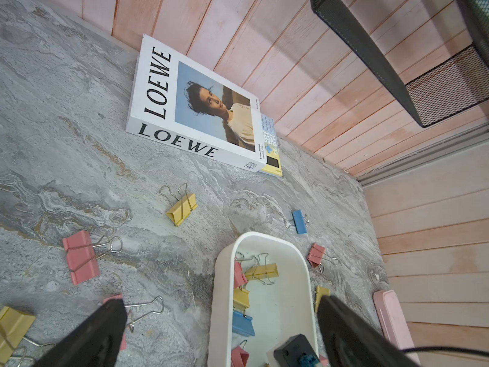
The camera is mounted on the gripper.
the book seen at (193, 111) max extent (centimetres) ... 26.2
